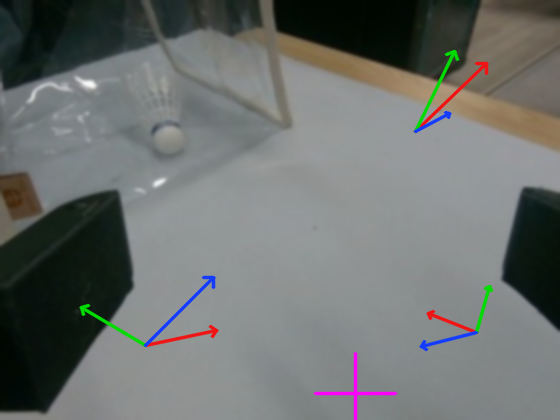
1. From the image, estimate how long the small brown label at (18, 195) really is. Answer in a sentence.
The estimated length of the small brown label at (18, 195) is 28 mm.
